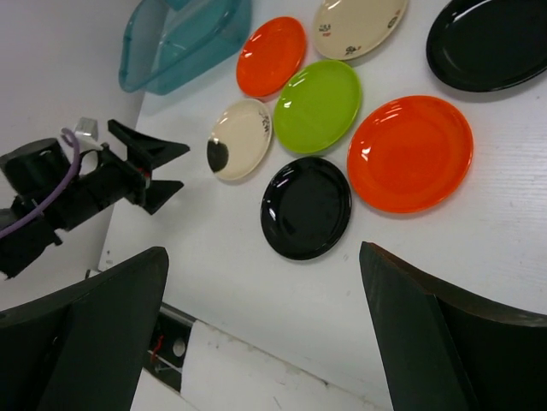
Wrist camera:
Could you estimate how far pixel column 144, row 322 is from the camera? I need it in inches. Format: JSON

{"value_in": 4.8}

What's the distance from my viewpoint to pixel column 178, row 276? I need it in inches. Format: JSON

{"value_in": 25.1}

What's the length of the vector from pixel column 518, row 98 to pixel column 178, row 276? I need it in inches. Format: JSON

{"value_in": 22.9}

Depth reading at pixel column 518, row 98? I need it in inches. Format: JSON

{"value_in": 14.5}

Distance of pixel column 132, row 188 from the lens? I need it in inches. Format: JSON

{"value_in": 20.5}

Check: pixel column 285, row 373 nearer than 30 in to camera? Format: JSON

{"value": true}

